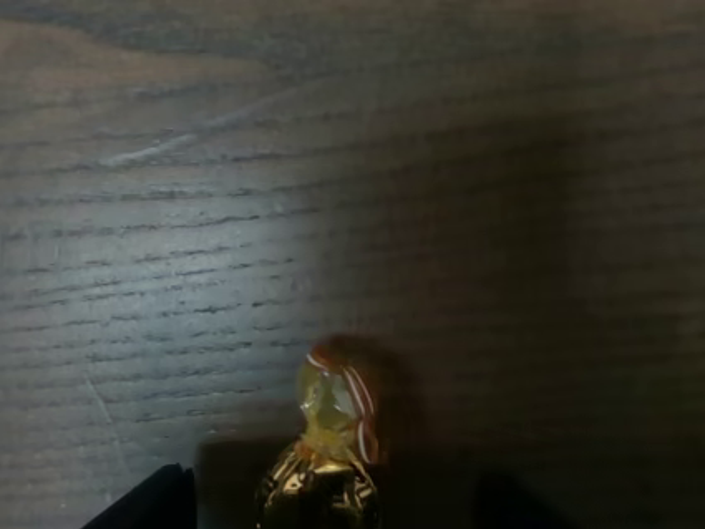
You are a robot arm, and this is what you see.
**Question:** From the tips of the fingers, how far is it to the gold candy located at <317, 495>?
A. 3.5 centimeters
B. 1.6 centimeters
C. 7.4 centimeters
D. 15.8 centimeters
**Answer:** B.

